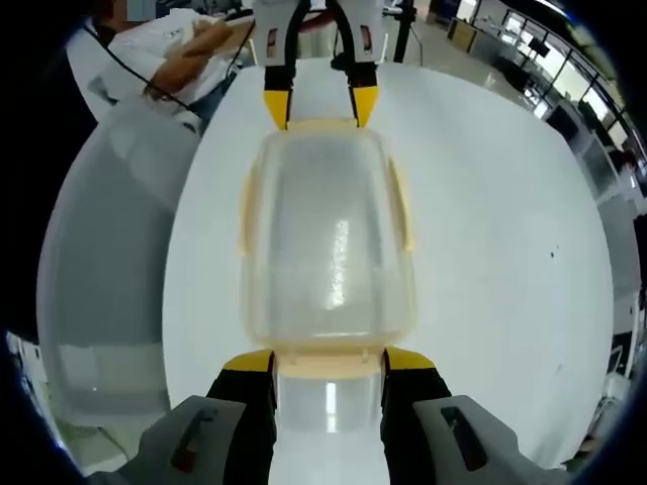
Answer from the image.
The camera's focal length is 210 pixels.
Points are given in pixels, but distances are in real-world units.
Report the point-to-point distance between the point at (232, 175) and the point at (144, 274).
0.18 m
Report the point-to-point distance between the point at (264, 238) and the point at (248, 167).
0.13 m
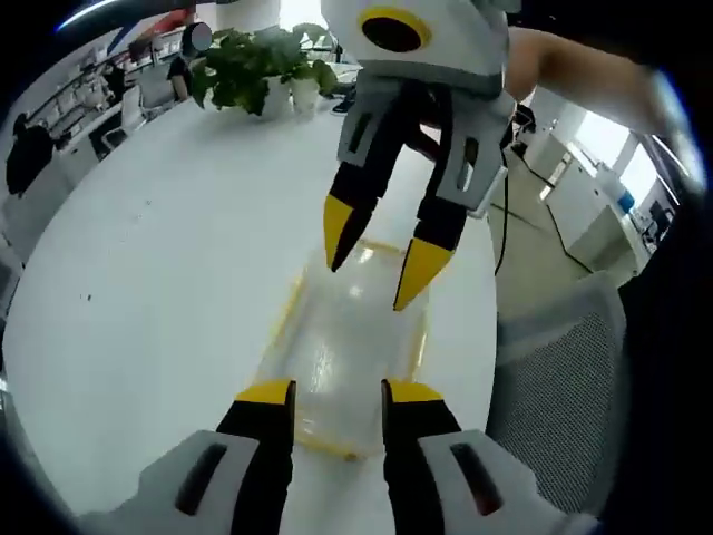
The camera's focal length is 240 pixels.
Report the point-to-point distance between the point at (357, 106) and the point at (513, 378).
0.34 m
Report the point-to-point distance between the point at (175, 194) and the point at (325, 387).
0.41 m
